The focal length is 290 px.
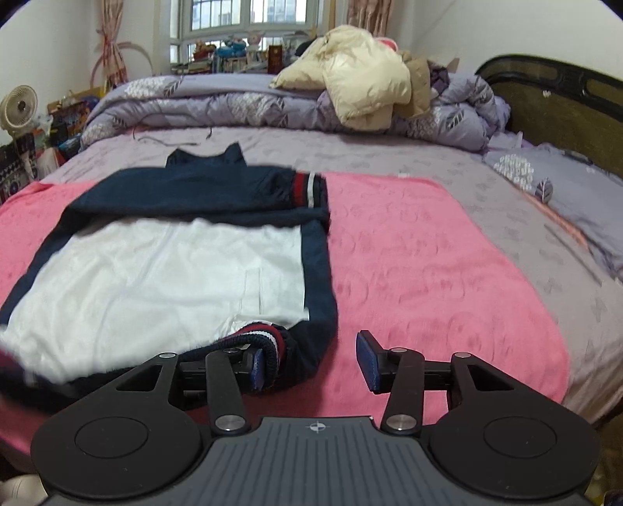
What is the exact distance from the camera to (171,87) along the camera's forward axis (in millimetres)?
880

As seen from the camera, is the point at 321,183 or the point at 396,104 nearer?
the point at 321,183

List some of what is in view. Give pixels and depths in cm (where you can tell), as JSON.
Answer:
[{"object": "small fan", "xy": [20, 107]}, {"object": "striped hem", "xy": [265, 343]}, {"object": "dark headboard", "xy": [565, 105]}, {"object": "navy jacket", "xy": [218, 187], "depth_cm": 48.7}, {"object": "cream puffy coat", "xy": [362, 82], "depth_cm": 78.2}, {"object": "pink blanket", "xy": [428, 273], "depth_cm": 36.1}]

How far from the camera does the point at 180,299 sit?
10.96 inches

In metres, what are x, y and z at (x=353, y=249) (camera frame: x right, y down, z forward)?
(0.051, -0.023, 0.397)

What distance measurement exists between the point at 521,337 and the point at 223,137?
932 millimetres

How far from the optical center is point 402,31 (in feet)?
6.17

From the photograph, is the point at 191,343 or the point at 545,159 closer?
the point at 191,343

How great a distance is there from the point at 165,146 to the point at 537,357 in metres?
1.03

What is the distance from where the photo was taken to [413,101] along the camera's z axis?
2.804 feet

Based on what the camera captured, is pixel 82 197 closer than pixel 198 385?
No

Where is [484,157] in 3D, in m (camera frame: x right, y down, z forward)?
(0.618, -0.400, 0.891)

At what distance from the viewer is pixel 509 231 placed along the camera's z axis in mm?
497

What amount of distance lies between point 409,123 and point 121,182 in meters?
0.93

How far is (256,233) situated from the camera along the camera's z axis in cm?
40.3

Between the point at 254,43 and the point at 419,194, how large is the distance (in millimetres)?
2774

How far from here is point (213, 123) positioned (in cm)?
95.1

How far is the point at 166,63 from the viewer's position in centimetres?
195.9
